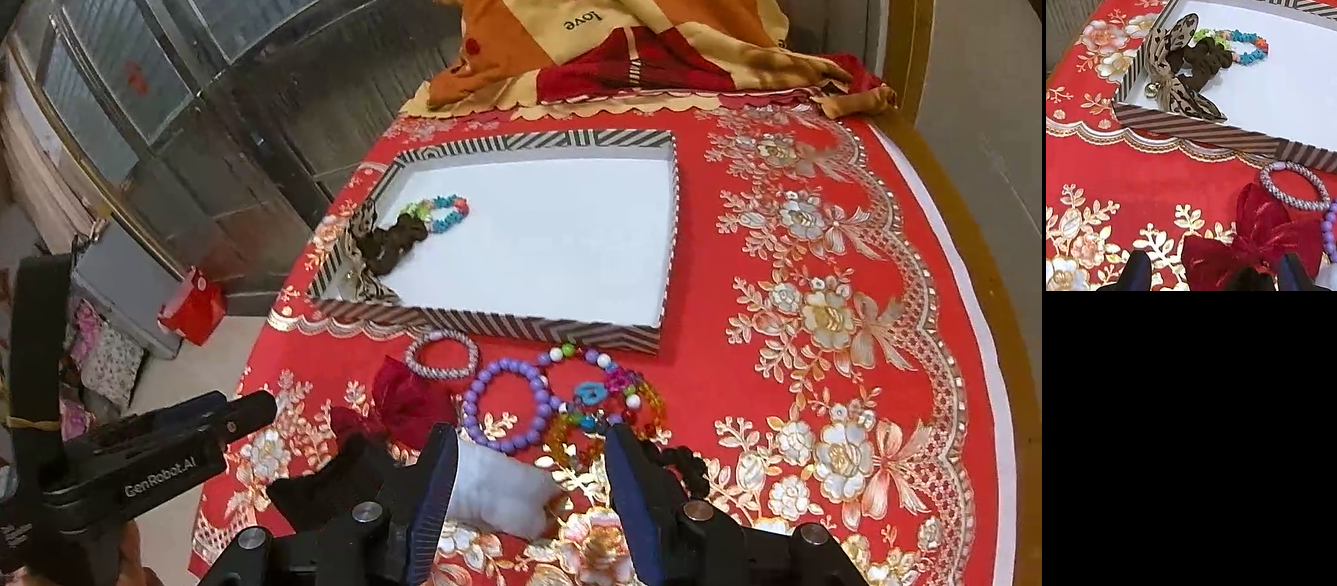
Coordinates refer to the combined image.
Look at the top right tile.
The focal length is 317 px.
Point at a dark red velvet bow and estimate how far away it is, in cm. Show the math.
Pixel: (1253, 240)
Edge pixels: (1182, 254), (1319, 220)
Size in pixels = sqrt((1319 - 1182)^2 + (254 - 220)^2) = 141 px
True size ≈ 10.6 cm
Depth = focal length * true size / size in pixels = 317 * 10.6 / 141 = 23.8 cm
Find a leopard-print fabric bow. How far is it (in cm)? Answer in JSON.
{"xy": [1167, 73], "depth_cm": 28.6}
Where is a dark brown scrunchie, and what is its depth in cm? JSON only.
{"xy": [1211, 58], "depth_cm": 29.2}
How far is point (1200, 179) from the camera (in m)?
0.266
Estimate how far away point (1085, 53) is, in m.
0.313
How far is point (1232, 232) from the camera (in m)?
0.248
